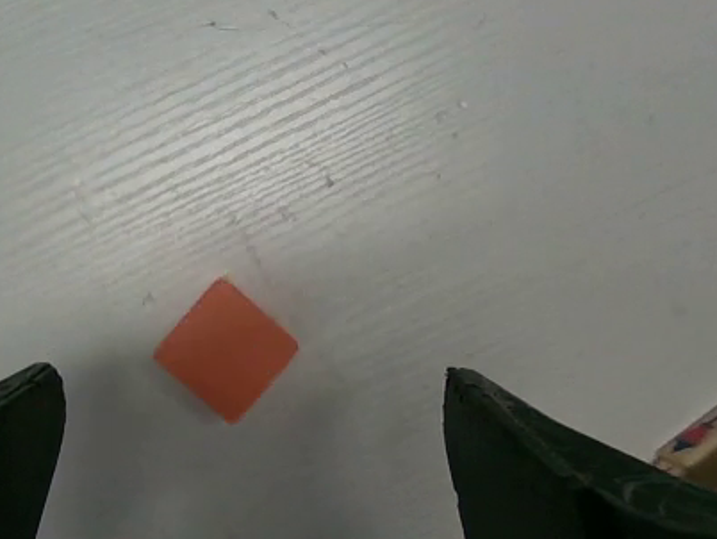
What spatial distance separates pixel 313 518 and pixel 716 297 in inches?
6.11

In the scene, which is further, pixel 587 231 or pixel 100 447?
pixel 587 231

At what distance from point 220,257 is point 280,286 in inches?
0.83

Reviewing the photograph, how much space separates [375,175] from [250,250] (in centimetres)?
4.6

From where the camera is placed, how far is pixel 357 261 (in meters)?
0.226

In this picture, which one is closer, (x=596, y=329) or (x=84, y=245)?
(x=84, y=245)

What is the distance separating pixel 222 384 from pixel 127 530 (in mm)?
67

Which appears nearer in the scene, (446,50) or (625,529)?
(625,529)

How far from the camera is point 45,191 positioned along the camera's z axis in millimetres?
206

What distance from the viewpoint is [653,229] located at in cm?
24.6

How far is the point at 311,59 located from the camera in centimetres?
22.2

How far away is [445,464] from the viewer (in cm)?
23.4

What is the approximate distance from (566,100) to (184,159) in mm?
125

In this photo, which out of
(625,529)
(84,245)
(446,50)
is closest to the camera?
(625,529)

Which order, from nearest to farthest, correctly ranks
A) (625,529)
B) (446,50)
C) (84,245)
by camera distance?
(625,529) < (84,245) < (446,50)

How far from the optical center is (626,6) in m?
0.242

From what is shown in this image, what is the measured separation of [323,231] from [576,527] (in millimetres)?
151

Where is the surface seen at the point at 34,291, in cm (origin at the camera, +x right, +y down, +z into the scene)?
(-10.0, 0.7, 20.6)

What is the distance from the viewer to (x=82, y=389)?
21.0cm

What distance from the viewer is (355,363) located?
8.94 inches

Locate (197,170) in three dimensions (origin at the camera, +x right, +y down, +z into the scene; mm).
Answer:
(-50, -31, 216)

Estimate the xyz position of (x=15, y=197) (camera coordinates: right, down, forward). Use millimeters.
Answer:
(-105, -22, 205)

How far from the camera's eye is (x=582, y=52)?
0.786ft
